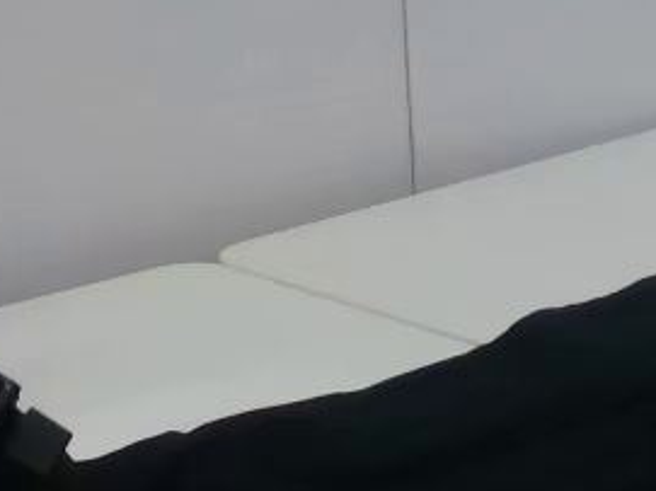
If you measured straight from the point at (403,422) to the point at (400,214) with a ruler, what would you get? In cm, please. A rough figure will do. Write numbers in words.
thirty-six centimetres
Of the point at (282,235) and the point at (403,422), which has the smaller depth?
the point at (403,422)
Judging from the image, how far is the point at (504,177) from the point at (255,47)? In cm, please. A rough figure will do. Write numbers in words.
nineteen centimetres
What distance is the point at (255,47) from the camera at? In cm, please. A rough figure will do. Write numbers in words.
ninety-three centimetres
distance camera the point at (18,226)
In cm, please. A rough figure will do. Write numbers in words.
eighty-seven centimetres
At what distance from the camera does the point at (504,177) appear? In cm, please. A rough figure will do. Write numbers in words.
one hundred centimetres
How far into the scene is the point at (262,18), counting from the camera? In cm, please. A rough figure will do. Write numbers in words.
ninety-three centimetres
Checking: how far is the point at (400,214) from my camera right now? In cm, please. A rough figure will do. Write numbers in words.
ninety-three centimetres
